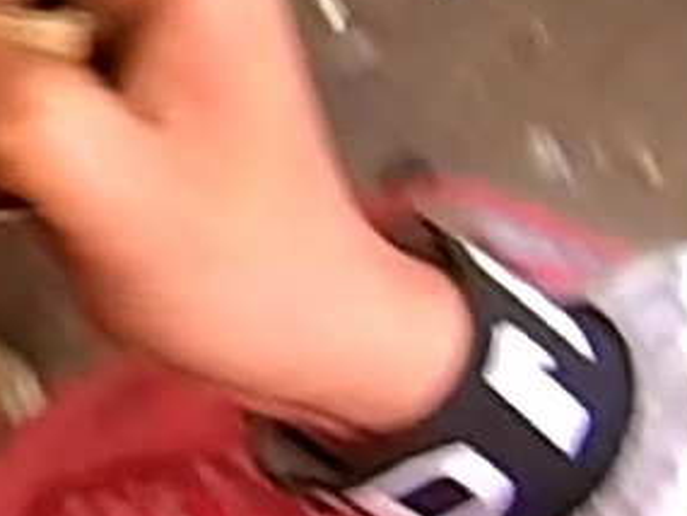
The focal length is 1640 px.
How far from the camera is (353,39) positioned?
1527 mm

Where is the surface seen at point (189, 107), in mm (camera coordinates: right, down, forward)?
(-26, -26, 285)

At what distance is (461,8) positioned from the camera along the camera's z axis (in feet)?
4.96

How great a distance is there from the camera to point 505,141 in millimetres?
1525

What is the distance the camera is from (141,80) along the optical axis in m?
0.28

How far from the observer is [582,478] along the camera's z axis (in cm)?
37.2

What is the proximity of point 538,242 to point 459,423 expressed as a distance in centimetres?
44.5

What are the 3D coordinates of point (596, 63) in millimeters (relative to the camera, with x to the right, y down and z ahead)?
(235, -181, 1511)

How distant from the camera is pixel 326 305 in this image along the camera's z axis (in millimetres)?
308

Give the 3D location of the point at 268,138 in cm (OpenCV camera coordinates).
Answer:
(-1.3, -2.1, 29.5)

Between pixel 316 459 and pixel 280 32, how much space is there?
0.359 ft

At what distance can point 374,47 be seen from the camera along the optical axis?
1.53 metres

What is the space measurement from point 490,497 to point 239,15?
13.3 centimetres

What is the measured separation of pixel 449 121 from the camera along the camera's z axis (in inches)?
60.25

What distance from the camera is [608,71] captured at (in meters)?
1.51
